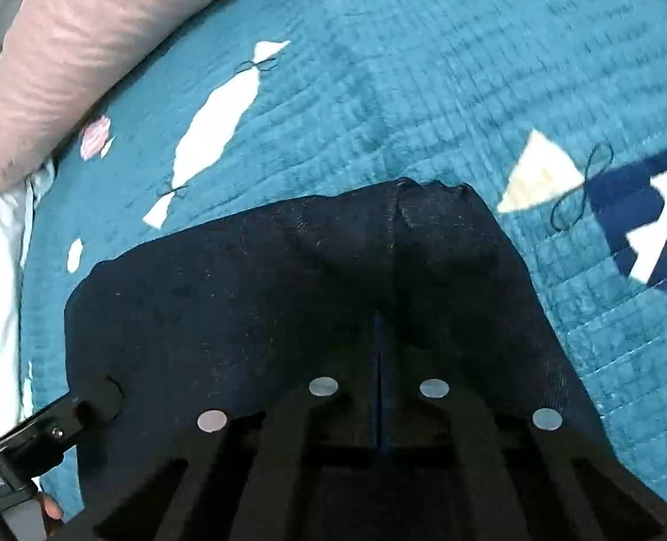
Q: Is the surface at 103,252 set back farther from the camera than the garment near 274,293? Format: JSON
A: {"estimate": true}
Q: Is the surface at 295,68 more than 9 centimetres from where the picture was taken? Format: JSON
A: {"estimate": true}
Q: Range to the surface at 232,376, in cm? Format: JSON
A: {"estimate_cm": 12.6}
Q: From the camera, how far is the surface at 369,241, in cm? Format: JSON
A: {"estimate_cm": 12.0}
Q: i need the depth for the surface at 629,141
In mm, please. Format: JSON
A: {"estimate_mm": 90}
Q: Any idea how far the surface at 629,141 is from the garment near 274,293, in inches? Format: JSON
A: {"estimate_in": 5.7}
